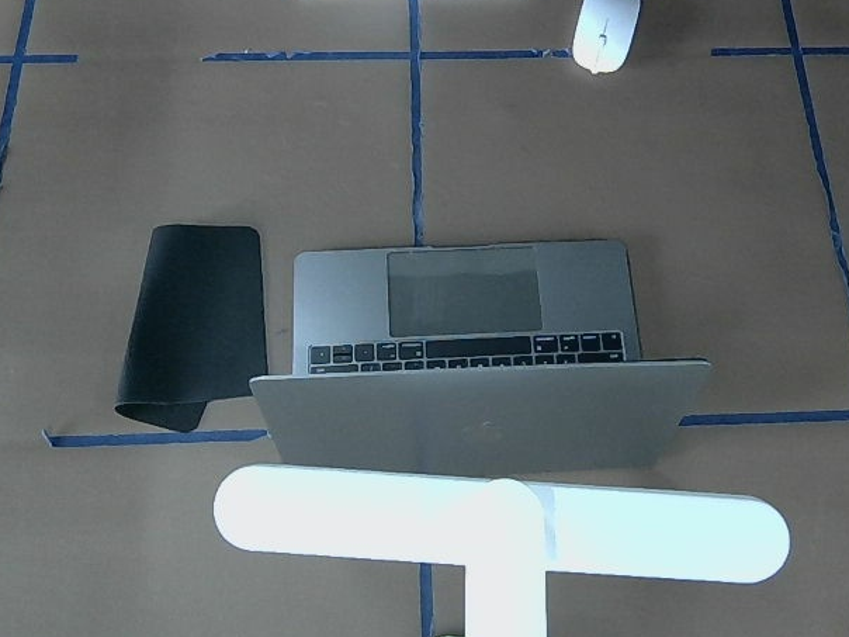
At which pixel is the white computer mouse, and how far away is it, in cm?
(609, 16), 100.1 cm
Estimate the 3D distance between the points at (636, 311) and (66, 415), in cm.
50.4
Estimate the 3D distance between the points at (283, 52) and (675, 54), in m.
0.405
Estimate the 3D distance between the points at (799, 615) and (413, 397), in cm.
37.8
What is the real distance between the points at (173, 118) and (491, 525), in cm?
65.6
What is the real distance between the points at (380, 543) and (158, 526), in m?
0.400
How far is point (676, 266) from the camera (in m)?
0.913
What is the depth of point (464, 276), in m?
0.884
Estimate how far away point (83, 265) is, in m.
0.883
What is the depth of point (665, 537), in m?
0.463
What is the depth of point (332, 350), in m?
0.849
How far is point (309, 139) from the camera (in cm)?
95.7
